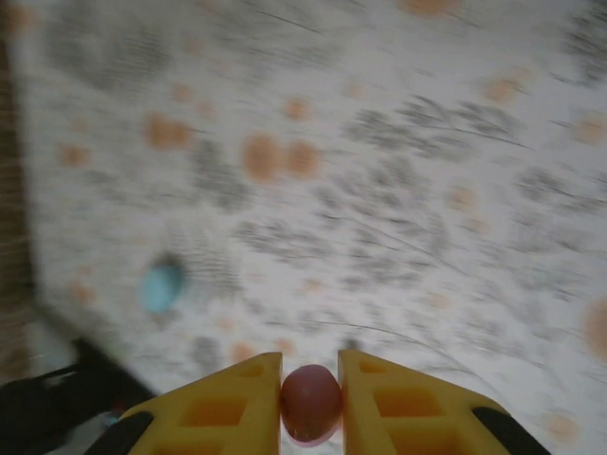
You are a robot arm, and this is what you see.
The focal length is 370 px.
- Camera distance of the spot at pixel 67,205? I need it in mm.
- 531 millimetres
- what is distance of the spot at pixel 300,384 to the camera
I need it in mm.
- 85 millimetres
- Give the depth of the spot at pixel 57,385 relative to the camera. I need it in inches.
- 18.1 inches
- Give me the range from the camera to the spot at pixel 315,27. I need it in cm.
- 25.7 centimetres
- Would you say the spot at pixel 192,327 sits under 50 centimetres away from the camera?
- yep
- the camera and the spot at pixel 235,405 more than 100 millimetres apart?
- nope
